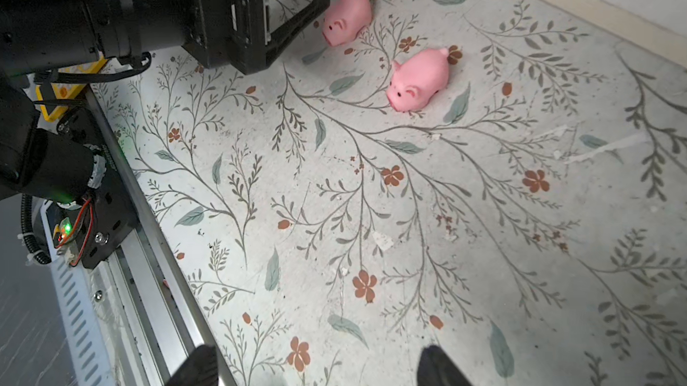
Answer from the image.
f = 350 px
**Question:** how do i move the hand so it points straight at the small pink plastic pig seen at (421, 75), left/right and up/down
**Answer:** Approximately 7.4 cm to the right and 3.0 cm up.

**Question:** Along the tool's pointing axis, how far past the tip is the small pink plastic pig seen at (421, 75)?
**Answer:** The small pink plastic pig seen at (421, 75) is 17.8 cm ahead.

